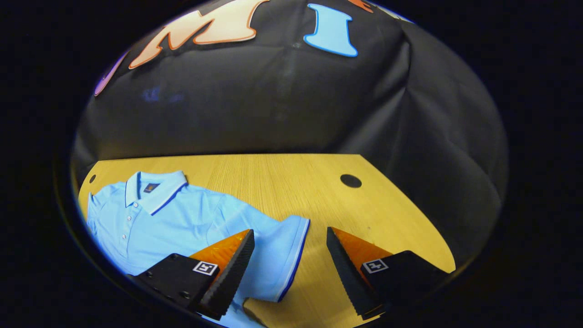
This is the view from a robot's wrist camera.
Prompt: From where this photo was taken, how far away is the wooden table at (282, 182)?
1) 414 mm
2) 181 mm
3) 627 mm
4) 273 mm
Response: 4

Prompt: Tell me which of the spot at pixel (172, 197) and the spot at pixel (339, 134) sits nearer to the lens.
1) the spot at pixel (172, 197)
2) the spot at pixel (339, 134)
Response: 1

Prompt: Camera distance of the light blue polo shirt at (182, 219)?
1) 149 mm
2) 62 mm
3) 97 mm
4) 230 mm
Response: 1

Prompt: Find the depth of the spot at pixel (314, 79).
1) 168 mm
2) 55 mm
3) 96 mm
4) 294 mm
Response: 4

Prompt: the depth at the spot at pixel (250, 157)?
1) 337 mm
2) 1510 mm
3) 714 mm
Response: 1

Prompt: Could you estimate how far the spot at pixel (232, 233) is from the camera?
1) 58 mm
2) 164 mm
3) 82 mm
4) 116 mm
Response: 2

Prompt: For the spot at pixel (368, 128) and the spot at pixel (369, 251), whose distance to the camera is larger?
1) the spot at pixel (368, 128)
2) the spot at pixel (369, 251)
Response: 1

